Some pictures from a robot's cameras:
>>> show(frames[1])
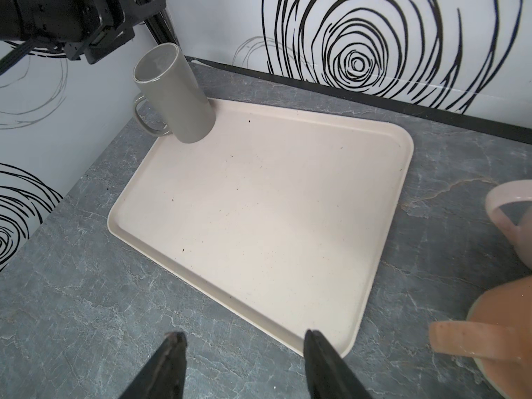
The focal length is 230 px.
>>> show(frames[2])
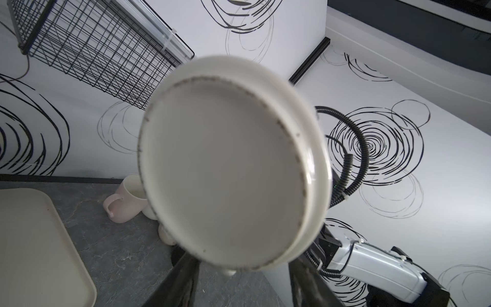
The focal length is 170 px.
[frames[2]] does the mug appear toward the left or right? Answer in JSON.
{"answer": "left"}
